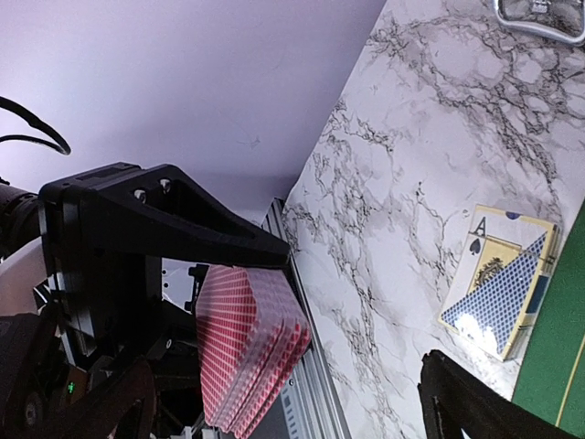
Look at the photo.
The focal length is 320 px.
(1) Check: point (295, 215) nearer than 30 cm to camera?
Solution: Nope
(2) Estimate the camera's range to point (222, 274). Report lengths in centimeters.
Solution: 13.8 cm
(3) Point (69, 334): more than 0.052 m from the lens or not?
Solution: Yep
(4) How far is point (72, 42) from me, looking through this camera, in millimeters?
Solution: 366 mm
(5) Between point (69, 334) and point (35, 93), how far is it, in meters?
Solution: 0.510 m
